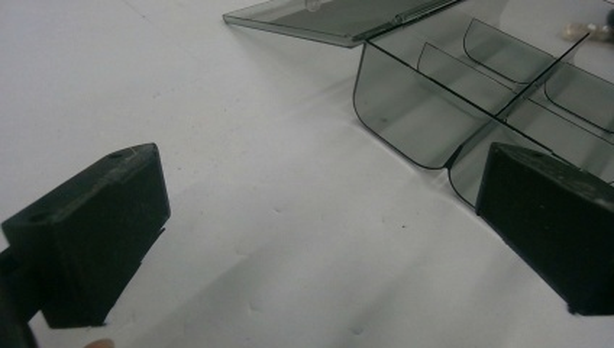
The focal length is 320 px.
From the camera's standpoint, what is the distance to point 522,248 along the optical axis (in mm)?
65

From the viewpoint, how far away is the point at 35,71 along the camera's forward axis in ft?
0.566

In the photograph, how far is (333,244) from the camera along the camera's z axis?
0.128 meters

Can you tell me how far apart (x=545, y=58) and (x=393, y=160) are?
181mm

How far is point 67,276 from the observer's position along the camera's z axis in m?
0.051

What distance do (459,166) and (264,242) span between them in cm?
10.1

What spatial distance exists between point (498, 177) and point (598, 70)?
26.0cm

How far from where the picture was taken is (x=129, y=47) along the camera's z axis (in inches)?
7.72

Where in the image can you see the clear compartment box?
[465, 94]

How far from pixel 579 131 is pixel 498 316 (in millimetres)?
144

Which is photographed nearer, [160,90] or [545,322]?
[545,322]

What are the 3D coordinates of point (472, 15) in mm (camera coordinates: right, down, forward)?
(119, -114, 223)

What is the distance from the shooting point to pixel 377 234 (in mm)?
133

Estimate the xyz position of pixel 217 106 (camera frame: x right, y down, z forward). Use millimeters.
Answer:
(-49, -37, 171)

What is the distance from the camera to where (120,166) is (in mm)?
66

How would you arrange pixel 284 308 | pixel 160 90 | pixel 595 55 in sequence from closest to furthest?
1. pixel 284 308
2. pixel 160 90
3. pixel 595 55

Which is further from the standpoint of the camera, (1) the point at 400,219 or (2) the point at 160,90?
(2) the point at 160,90

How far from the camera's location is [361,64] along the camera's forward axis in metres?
0.150
